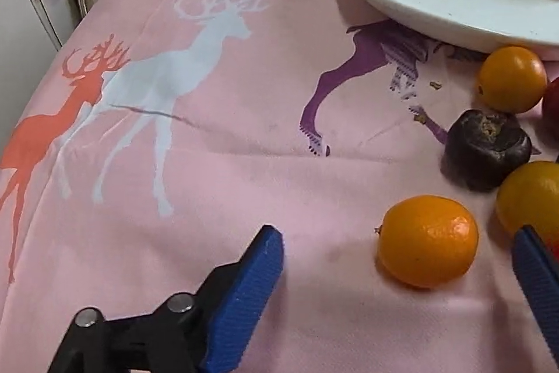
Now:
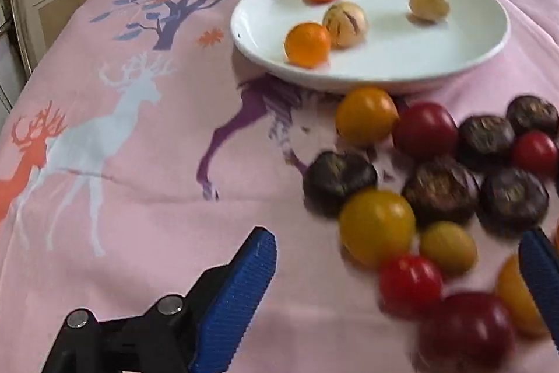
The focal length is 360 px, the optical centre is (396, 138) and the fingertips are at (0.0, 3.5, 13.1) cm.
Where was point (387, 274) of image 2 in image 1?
out of view
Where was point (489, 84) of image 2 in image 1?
out of view
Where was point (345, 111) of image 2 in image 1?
[491, 69]
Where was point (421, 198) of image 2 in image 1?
out of view
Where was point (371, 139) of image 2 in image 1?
[517, 104]
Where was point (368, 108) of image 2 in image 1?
[517, 69]
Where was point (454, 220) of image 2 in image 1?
out of view
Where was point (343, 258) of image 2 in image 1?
[490, 238]
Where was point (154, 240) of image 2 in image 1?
[239, 199]
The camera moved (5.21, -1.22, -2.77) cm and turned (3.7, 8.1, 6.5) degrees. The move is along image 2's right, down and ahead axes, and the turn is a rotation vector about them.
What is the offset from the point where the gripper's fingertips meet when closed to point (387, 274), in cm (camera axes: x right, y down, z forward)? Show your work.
Same point in image 1: out of view, so can't triangulate
Estimated depth: about 14.8 cm
Right of the camera: about -0.4 cm
Down from the camera: about 5.9 cm
Offset = (right, down, depth) - fingertips = (-0.4, 5.9, 14.8) - (0.0, 3.5, 13.1) = (-0.4, 2.4, 1.7) cm
Between the fingers? no
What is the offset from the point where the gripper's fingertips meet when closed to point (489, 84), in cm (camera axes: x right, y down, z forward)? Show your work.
Same point in image 1: out of view, so can't triangulate
Estimated depth: about 29.0 cm
Right of the camera: about 7.7 cm
Down from the camera: about -4.5 cm
Offset = (right, down, depth) - fingertips = (7.7, -4.5, 29.0) - (0.0, 3.5, 13.1) = (7.7, -8.0, 15.9) cm
Between the fingers? no
